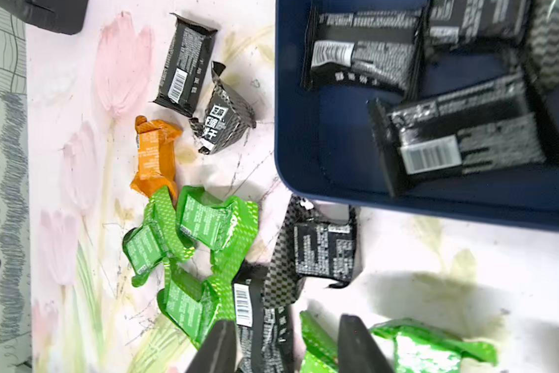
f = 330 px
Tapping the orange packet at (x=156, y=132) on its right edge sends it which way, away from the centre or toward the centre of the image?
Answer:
away from the centre
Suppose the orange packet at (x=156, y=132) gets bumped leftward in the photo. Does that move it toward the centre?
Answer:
no
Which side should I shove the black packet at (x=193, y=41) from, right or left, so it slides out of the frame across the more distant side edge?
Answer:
left
